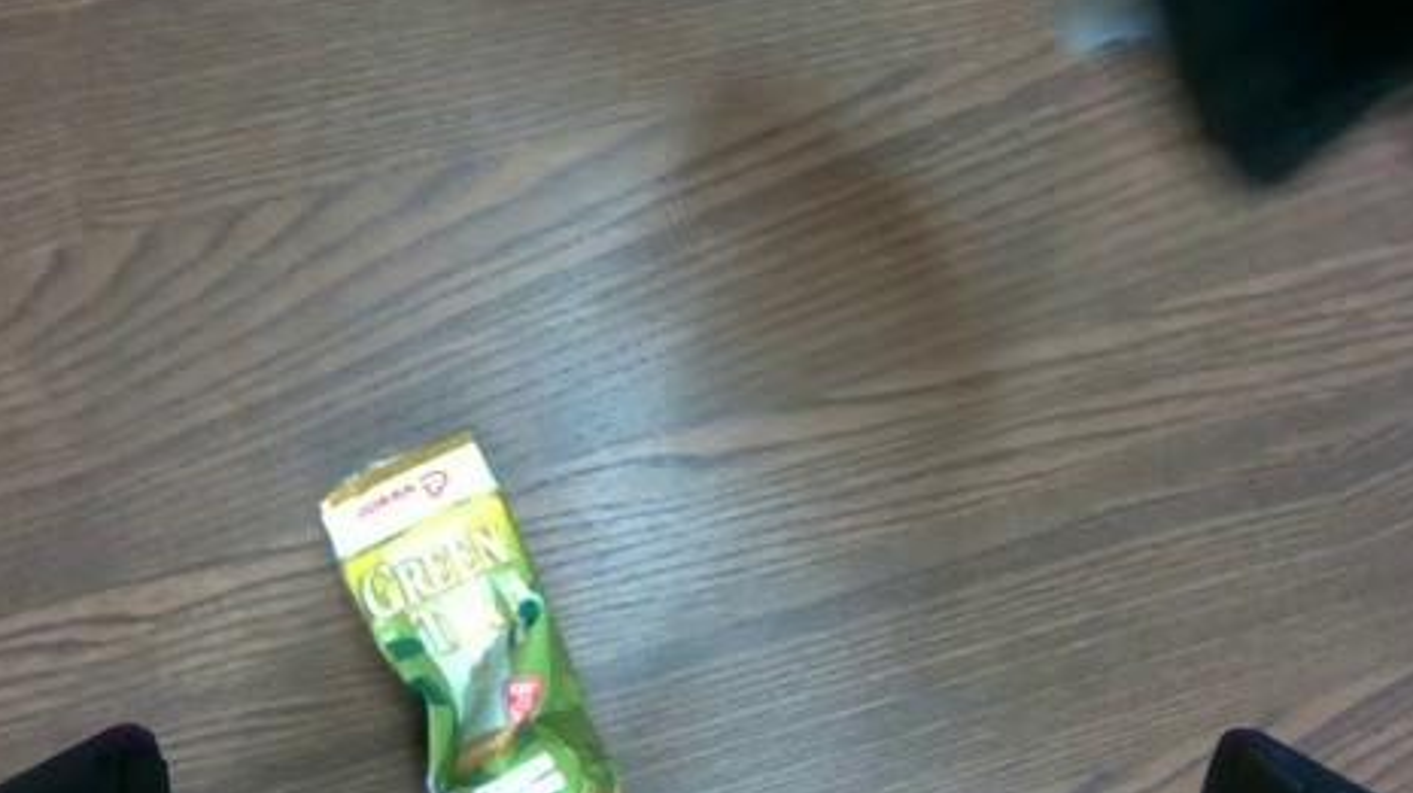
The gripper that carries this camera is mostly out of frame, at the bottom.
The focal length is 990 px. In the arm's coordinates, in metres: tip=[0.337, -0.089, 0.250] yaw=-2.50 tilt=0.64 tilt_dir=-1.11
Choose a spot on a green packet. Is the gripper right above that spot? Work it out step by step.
Green packet: at (417, 524)
Spot straight below the gripper: (574, 658)
Offset right in the picture ~ -0.049 m
Offset up in the picture ~ 0.041 m
Picture right, in the arm's axes = (cos(yaw), sin(yaw)) = (cos(-2.50), sin(-2.50)) = (-0.801, -0.598)
Picture up, in the arm's axes = (-sin(yaw), cos(yaw)) = (0.598, -0.801)
Move = offset right * picture right + offset up * picture up = -0.049 * (-0.801, -0.598) + 0.041 * (0.598, -0.801) = (0.064, -0.004) m
Target = tip + move = (0.337, -0.089) + (0.064, -0.004) = (0.401, -0.093) m
Length of the move = sqrt(0.064**2 + (-0.004)**2) = 0.064 m
Lined up (within 0.02 m)? 0.064 >= 0.02, so no
